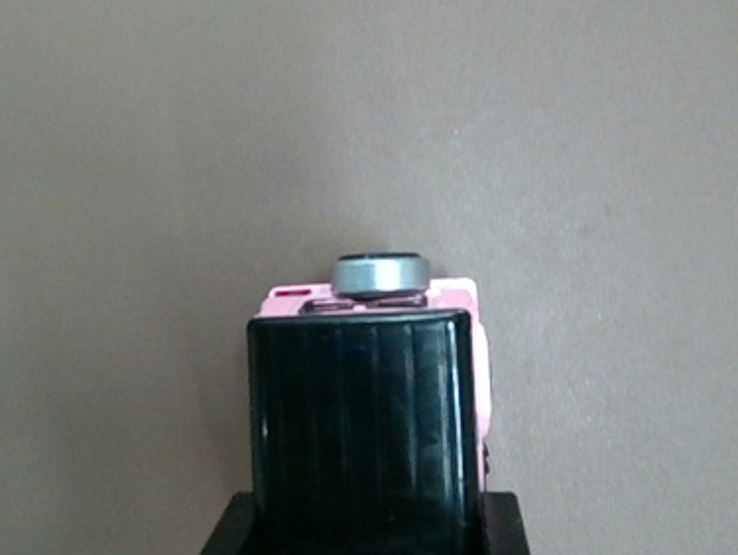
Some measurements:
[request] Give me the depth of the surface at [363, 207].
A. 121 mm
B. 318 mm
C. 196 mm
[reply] C. 196 mm
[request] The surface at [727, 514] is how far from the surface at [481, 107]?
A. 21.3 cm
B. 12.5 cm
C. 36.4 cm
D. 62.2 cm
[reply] B. 12.5 cm
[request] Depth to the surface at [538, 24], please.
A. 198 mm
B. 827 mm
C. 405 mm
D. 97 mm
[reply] A. 198 mm
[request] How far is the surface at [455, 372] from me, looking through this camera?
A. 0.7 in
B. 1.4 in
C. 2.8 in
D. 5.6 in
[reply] D. 5.6 in
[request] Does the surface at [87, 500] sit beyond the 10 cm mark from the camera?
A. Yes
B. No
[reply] A. Yes
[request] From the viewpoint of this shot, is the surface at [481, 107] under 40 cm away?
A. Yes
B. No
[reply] A. Yes
